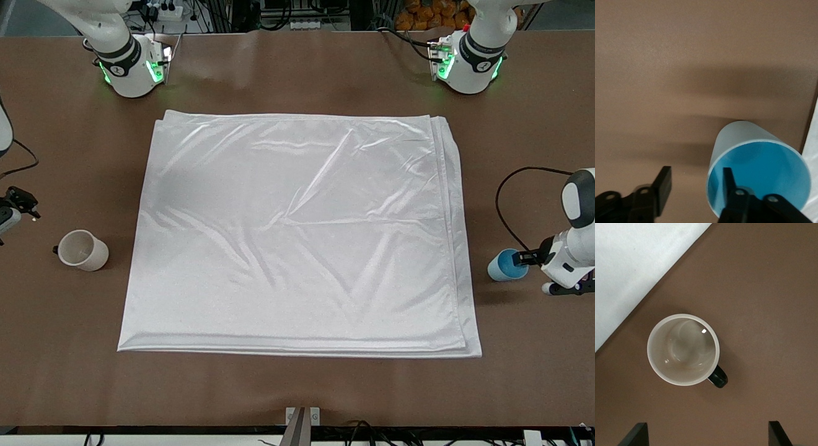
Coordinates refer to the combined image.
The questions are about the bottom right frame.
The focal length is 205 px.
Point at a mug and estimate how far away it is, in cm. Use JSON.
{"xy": [683, 350], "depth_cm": 35.2}
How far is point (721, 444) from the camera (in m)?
0.372
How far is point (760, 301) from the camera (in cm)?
34.1
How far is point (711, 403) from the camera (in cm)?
36.3
